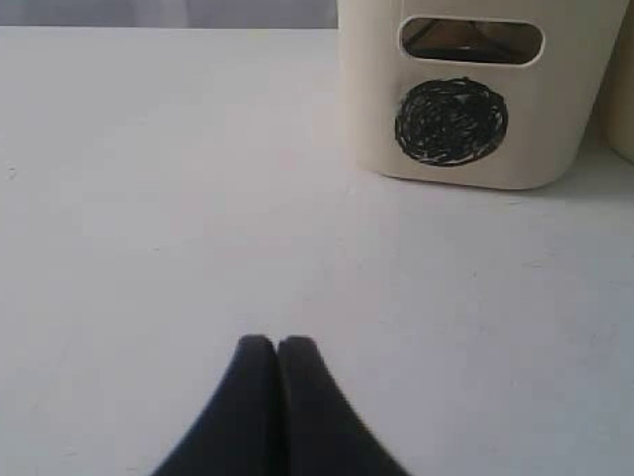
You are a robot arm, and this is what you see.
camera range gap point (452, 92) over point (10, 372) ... 0.080 m
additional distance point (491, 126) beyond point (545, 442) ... 0.112 m
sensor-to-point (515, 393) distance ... 0.328 m
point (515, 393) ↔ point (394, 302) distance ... 0.077 m
